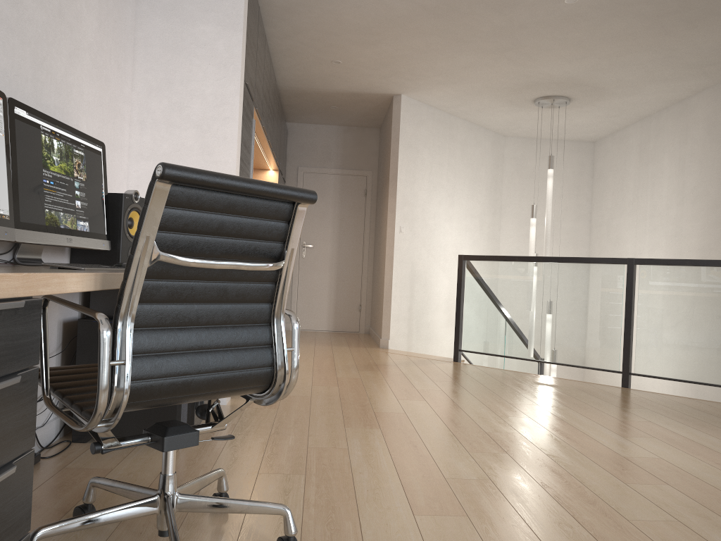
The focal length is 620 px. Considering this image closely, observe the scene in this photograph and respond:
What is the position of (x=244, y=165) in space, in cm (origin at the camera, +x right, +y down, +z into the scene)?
(-73, -66, 394)

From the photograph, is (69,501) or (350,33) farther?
(350,33)

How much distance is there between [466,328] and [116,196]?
149 inches

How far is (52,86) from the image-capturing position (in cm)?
250

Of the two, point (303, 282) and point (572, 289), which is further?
point (303, 282)

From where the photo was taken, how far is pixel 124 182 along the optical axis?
11.3 ft

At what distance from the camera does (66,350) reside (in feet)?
9.09

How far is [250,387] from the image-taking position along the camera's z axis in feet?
5.52

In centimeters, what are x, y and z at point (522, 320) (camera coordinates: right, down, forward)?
(140, 44, 542)

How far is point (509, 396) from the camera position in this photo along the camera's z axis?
4.23 metres

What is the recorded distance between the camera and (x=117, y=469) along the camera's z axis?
234 centimetres

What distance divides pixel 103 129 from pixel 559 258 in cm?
365

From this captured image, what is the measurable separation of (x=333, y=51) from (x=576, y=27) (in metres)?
2.00

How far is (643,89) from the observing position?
6.05 m

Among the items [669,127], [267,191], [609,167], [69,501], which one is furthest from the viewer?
[609,167]

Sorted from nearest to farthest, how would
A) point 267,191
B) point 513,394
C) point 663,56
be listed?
point 267,191 < point 513,394 < point 663,56

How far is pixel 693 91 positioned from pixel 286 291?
19.1 ft

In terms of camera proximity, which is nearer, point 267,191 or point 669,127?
point 267,191

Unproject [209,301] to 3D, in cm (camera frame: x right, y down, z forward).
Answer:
(-38, 8, 156)

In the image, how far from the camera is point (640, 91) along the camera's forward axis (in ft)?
20.1

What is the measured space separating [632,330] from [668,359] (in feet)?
1.08

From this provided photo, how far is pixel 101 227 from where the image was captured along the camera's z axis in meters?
2.60

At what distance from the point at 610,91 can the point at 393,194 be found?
2.38 m
